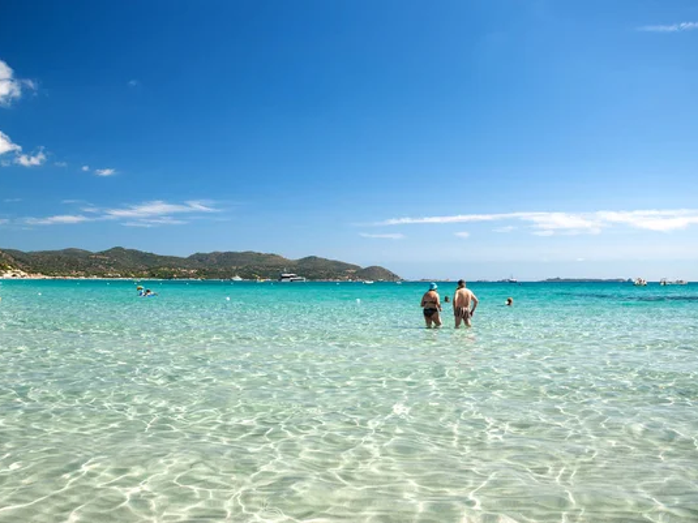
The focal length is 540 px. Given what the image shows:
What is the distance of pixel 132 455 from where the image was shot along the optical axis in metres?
7.34

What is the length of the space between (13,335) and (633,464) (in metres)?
22.4

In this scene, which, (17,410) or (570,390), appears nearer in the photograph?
(17,410)

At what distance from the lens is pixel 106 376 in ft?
43.1

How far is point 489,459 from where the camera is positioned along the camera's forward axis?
24.0ft

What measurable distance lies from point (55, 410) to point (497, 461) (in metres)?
7.70

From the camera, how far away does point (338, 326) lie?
27259 millimetres

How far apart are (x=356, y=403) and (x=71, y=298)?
187ft

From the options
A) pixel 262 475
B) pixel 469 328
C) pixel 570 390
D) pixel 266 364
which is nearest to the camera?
pixel 262 475

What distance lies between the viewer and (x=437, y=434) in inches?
332

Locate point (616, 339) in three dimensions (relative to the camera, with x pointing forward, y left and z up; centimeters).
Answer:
(2208, -1076, -316)

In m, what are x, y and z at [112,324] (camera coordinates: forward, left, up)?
(27.69, 12.10, -3.22)

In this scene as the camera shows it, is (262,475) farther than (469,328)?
No

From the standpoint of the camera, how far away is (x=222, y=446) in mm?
7788

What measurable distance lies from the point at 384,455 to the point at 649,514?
10.4ft

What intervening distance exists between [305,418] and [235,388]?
302cm

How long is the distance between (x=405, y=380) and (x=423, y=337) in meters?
9.62

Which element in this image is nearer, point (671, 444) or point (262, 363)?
point (671, 444)

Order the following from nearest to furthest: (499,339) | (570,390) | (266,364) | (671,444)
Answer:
1. (671,444)
2. (570,390)
3. (266,364)
4. (499,339)

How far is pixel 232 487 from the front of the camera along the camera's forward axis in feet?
20.7

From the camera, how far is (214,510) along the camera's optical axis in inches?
223

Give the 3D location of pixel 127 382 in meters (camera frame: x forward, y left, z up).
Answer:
(12.40, 5.08, -2.79)

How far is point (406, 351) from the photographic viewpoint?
17.8 m
